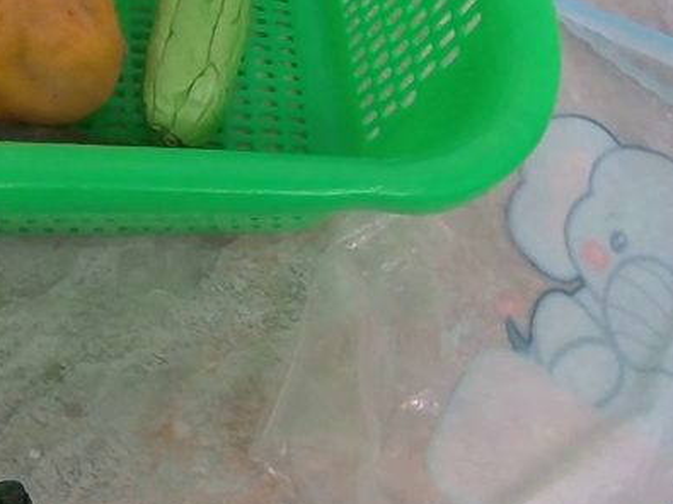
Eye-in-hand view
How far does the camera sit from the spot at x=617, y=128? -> It's 13.1 inches away.
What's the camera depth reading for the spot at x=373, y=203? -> It's 6.4 inches away.
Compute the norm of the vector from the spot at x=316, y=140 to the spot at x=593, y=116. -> I get 5.9 inches.
